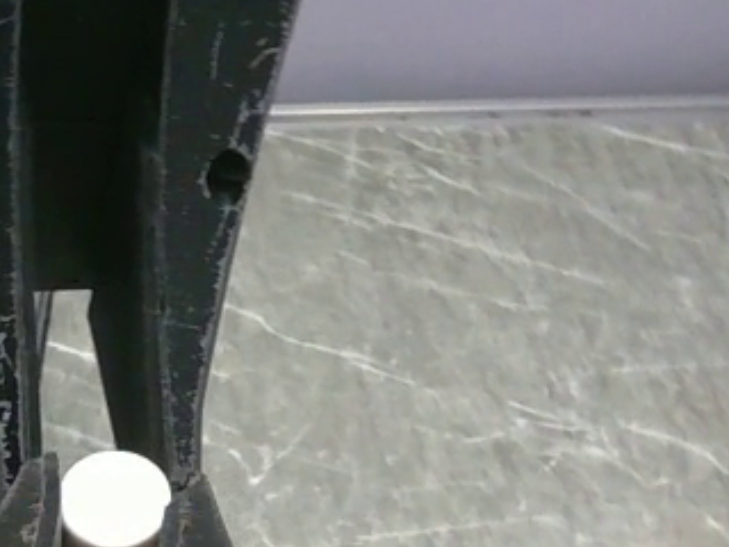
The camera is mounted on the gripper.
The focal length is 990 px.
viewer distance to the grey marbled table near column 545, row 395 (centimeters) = 54.3
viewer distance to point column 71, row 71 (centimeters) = 16.3
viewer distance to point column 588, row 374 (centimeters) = 55.5
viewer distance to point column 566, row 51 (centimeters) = 71.8
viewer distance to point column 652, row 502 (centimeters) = 50.8
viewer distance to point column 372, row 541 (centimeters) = 47.9
